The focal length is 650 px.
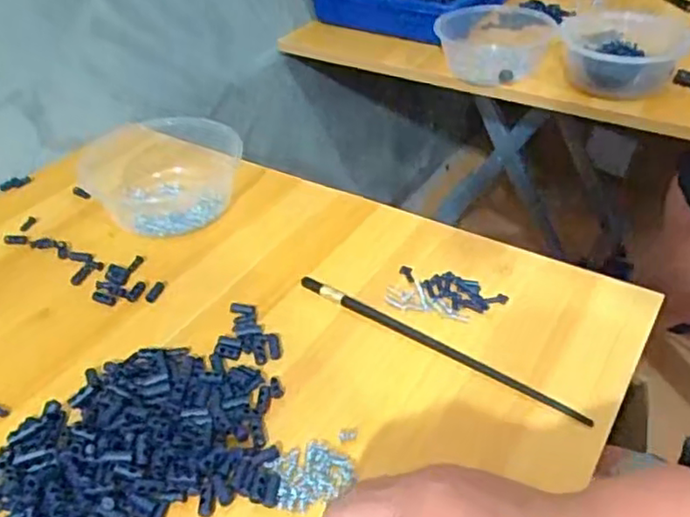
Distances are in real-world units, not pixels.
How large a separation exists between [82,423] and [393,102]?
0.790 m

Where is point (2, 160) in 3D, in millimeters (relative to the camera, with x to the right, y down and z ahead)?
(-323, -93, 613)

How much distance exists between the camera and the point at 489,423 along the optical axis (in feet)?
1.332

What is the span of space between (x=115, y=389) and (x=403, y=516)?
0.239 metres

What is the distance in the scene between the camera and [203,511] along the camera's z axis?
363 millimetres

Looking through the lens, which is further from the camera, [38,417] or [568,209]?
[568,209]

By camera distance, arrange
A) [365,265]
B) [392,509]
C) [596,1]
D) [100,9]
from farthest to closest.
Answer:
[596,1] → [100,9] → [365,265] → [392,509]

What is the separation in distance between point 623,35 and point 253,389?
0.603 meters

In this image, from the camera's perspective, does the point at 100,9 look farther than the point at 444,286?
Yes

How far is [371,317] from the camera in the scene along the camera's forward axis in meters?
0.477

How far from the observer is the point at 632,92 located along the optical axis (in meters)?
0.699

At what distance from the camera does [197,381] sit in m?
0.429

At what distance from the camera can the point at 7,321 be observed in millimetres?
486

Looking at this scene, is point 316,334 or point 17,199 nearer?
point 316,334

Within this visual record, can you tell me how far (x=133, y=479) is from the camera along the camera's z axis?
0.374 m

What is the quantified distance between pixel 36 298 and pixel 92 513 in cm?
20.4

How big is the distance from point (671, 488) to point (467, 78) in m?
0.578

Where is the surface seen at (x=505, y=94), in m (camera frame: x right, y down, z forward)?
(0.182, -0.186, 0.740)

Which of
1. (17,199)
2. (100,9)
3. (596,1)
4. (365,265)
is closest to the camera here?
(365,265)

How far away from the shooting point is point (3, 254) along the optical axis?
1.791 feet

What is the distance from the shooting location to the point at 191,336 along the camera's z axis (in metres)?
0.471

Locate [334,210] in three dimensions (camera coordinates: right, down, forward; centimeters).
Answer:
(-1.0, -4.2, 57.2)

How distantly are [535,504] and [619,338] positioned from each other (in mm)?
209
